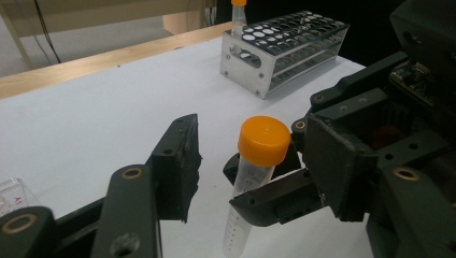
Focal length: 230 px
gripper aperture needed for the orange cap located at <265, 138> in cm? roughly 2.0 cm
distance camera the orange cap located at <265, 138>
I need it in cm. The depth is 9.5 cm.
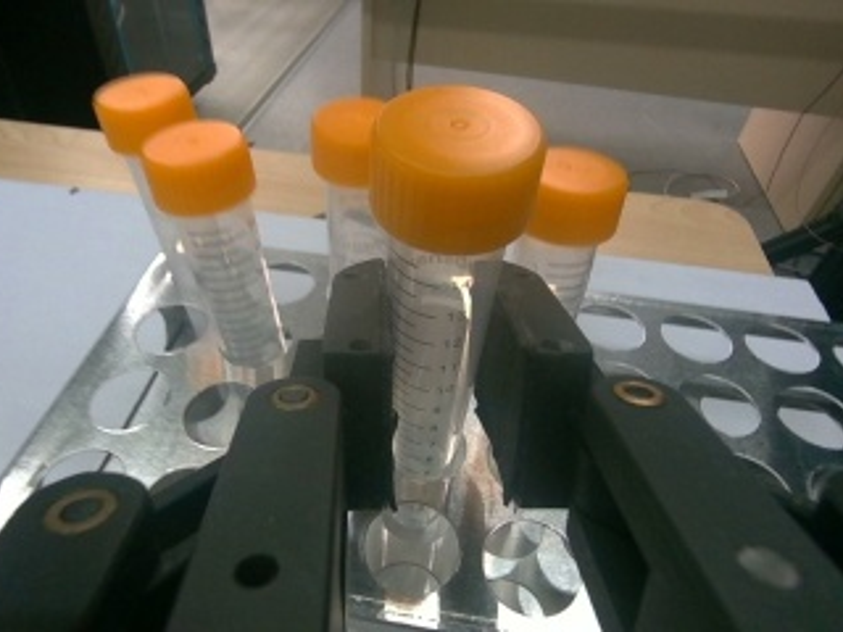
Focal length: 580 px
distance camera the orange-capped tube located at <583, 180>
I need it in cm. The depth is 10.5 cm.
